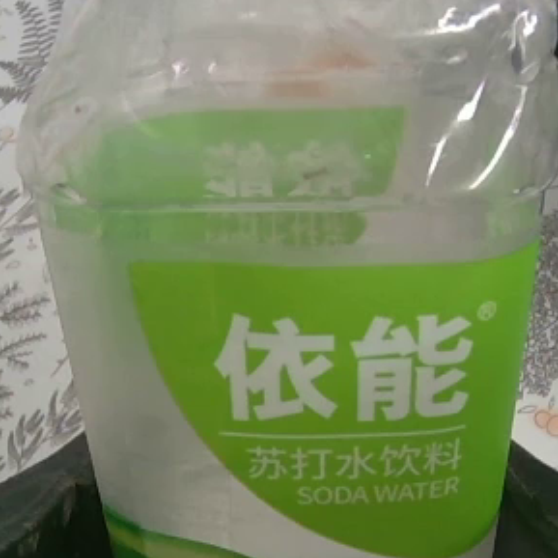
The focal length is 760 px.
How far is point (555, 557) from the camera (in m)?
0.077
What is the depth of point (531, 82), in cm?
7.3
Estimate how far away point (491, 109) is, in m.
0.069
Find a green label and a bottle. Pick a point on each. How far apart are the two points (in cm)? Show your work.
Green label: pixel (352, 389), depth ~ 7.6 cm
Bottle: pixel (292, 132), depth ~ 6.7 cm
Offset across the image ~ 2.4 cm
Depth offset = 7.6 - 6.7 = 0.9 cm
Straight-line distance = sqrt(offset across the image**2 + depth offset**2) = sqrt(2.4**2 + 0.9**2) = 2.6 cm
